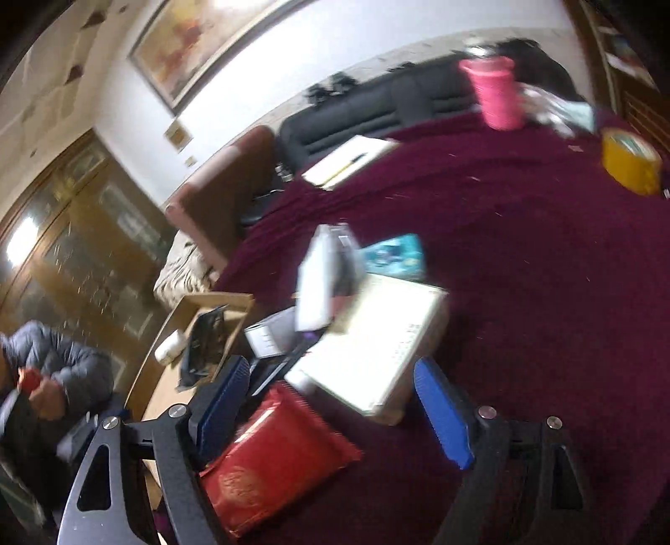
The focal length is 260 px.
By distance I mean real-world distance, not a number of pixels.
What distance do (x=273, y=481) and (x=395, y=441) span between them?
3.59 inches

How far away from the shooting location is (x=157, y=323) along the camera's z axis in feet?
8.707

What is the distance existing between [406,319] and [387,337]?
0.71 inches

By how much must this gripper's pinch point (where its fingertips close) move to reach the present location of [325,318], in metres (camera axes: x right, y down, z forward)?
(-0.005, -0.014, 0.068)

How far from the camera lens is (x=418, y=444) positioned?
0.142m

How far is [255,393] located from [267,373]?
0.076ft

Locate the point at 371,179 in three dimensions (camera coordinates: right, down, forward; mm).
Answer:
(70, -190, 413)

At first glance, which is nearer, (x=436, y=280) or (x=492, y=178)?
(x=436, y=280)

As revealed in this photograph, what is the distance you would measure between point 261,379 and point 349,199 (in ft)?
1.001

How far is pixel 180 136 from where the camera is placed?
1850 mm

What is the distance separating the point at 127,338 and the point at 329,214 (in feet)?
10.267

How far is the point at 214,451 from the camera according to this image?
0.217 ft

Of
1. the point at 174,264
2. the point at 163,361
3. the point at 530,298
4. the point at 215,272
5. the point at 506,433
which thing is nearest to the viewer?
the point at 506,433

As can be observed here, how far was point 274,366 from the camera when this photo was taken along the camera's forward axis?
0.740 feet

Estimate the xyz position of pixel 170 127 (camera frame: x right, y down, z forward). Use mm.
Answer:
(-1558, -1568, 1760)

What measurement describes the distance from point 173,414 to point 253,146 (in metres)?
1.810

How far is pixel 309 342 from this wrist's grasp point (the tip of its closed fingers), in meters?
0.087

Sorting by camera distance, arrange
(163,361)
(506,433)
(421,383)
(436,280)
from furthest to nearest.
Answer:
(163,361) → (436,280) → (421,383) → (506,433)

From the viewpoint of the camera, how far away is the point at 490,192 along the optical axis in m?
0.249

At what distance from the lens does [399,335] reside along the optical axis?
0.164m

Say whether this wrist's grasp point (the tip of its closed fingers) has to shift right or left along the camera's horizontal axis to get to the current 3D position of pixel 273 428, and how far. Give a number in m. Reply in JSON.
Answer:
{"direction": "left", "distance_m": 0.041}

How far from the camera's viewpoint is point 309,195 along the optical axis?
49.6cm

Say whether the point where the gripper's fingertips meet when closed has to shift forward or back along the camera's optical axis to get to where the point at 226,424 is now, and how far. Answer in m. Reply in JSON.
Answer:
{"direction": "back", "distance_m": 0.050}

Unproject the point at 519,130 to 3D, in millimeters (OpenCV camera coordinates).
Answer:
(331, -278, 294)

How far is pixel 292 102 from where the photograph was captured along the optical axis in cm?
143.7

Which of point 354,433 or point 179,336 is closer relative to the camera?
point 354,433

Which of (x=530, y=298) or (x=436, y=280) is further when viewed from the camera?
(x=436, y=280)
